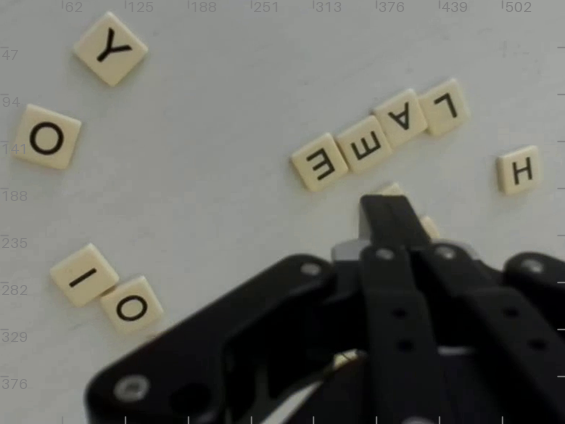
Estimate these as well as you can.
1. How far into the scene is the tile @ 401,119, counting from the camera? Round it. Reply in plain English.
That's 9 inches.
